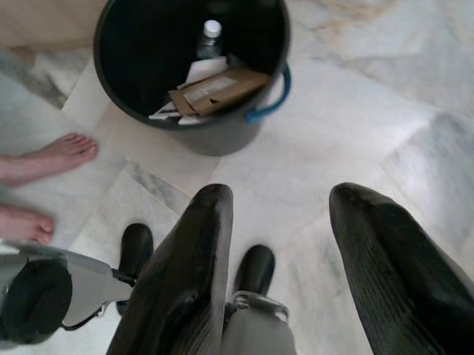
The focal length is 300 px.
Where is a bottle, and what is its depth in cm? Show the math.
Location: (208, 49)
Edge pixels: (209, 20), (209, 58)
Size in pixels = 58 − 20 = 38 px
Real size ≈ 7.0 cm
Depth = focal length × real size ÷ size in pixels = 300 × 7.0 ÷ 38 = 55.3 cm
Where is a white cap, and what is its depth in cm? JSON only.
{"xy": [212, 27], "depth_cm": 56.6}
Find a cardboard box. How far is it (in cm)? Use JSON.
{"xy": [224, 89], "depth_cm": 52.3}
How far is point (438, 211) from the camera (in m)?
0.642
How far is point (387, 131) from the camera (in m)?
0.675
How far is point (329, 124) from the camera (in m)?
0.684
